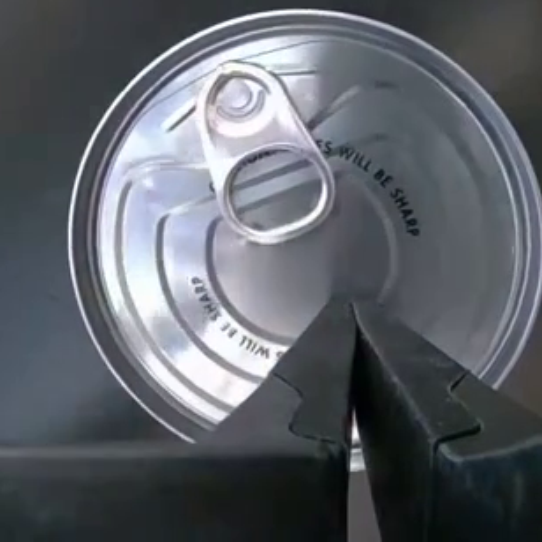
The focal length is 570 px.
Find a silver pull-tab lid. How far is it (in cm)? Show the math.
Location: (249, 118)
Edge pixels: (233, 62), (291, 237)
Span in pixels = √((291 - 233)² + (237 - 62)²) = 184 px
Real span ≈ 3.8 cm
Depth = focal length × real span / span in pixels = 570 × 3.8 / 184 = 11.8 cm
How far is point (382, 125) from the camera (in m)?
0.119
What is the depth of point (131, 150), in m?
0.122
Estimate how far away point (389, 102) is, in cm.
11.8
